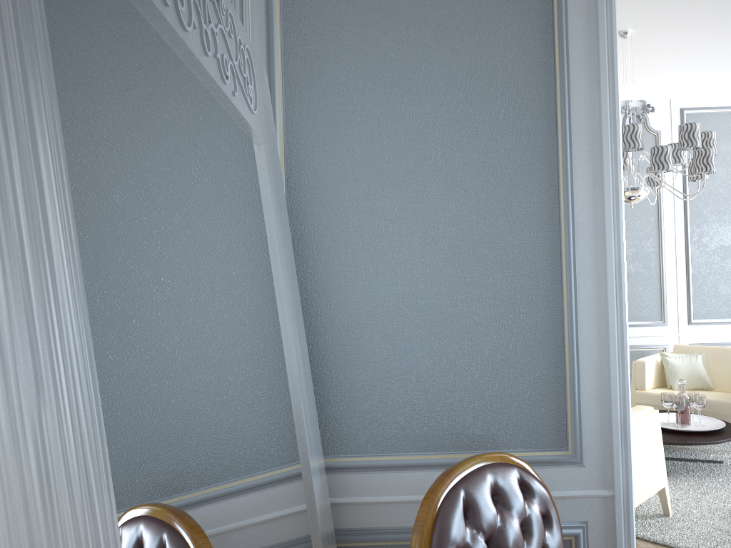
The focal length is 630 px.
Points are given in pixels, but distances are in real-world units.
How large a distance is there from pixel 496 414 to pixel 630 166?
2.57 meters

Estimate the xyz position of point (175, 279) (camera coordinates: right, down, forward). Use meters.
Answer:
(-0.20, 0.02, 0.65)

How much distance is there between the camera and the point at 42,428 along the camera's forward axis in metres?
0.33

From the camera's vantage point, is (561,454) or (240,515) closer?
(240,515)

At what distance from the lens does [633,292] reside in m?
5.35

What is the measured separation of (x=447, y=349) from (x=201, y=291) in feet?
3.51

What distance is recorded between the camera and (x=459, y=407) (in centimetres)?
171

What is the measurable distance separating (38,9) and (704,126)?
19.5 ft

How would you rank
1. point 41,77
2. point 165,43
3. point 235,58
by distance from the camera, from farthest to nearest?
point 235,58, point 165,43, point 41,77

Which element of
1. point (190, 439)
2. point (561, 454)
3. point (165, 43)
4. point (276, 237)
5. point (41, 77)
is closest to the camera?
point (41, 77)

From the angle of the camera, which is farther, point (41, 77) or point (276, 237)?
point (276, 237)

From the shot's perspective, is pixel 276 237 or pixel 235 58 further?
pixel 276 237

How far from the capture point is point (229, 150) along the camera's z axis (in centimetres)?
105

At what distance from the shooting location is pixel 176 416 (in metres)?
0.59

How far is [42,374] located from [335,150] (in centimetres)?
143

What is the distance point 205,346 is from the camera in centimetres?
73

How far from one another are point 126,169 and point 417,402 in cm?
129

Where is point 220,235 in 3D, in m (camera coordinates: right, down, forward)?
(-0.20, -0.04, 0.89)

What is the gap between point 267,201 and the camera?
4.62 feet

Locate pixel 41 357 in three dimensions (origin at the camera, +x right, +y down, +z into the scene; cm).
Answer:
(-18, 5, 34)

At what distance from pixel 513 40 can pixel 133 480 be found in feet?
5.17

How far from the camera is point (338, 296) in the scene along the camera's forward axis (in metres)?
1.71

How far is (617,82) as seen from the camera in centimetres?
173
